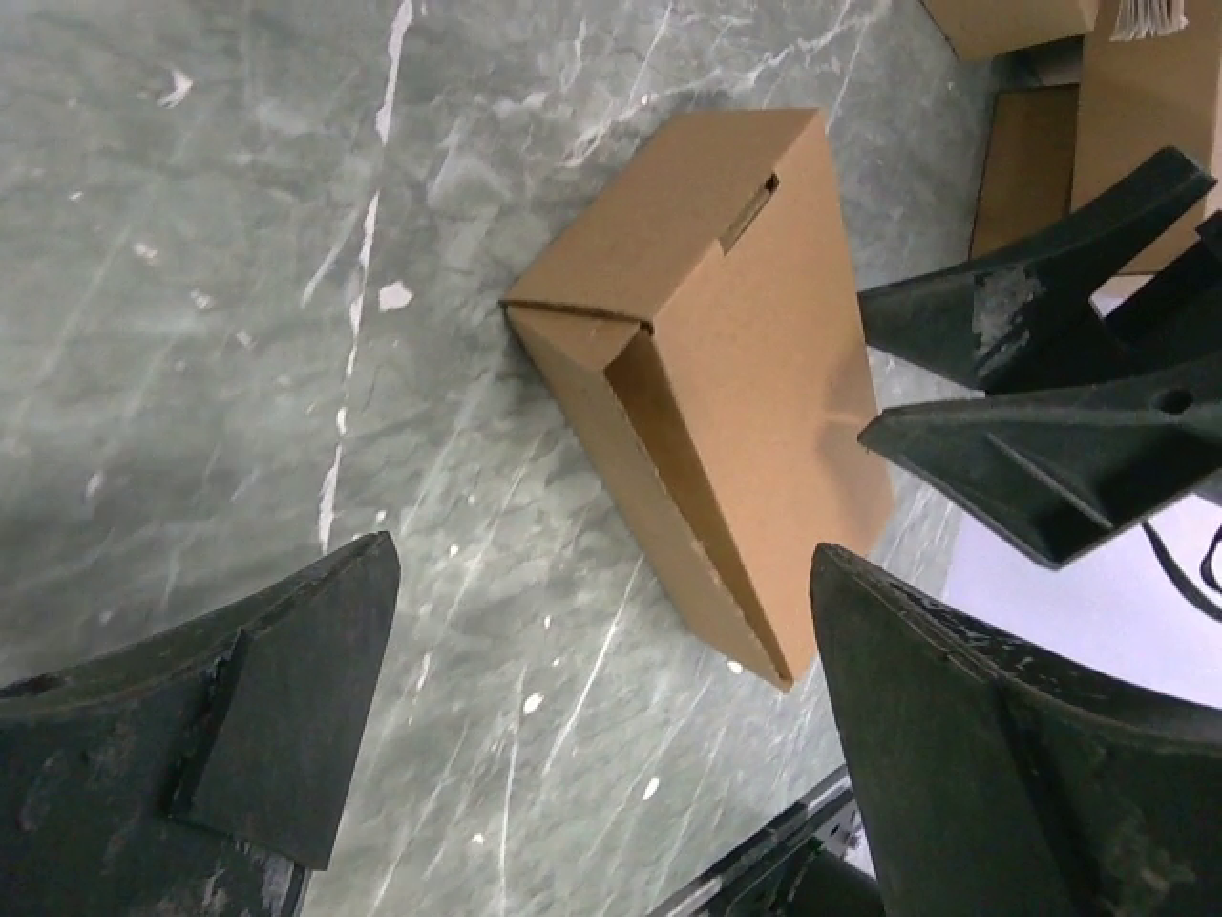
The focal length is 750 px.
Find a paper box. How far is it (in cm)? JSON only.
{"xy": [982, 29], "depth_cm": 37.1}
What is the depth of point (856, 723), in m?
0.120
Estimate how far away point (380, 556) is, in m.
0.135
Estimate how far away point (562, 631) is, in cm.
25.1
